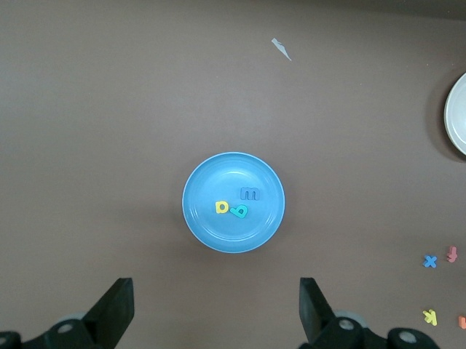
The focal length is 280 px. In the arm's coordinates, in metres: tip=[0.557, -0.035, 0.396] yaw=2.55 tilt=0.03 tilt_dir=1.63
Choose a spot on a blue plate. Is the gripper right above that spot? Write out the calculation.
Blue plate: at (234, 195)
Going straight down, the gripper lands at: (226, 186)
Gap right in the image ~ 0.014 m
Gap up in the image ~ -0.019 m
Image right, in the arm's axes = (cos(yaw), sin(yaw)) = (cos(2.55), sin(2.55)) = (-0.830, 0.558)
Image up, in the arm's axes = (-sin(yaw), cos(yaw)) = (-0.558, -0.830)
Move = gap right * image right + gap up * image up = 0.014 * (-0.830, 0.558) + (-0.019) * (-0.558, -0.830) = (-0.001, 0.024) m
New position = tip + move = (0.557, -0.035) + (-0.001, 0.024) = (0.556, -0.011) m
Length of the move = sqrt((-0.001)**2 + 0.024**2) = 0.024 m
Lined up (within 0.02 m)? 0.024 >= 0.02, so no
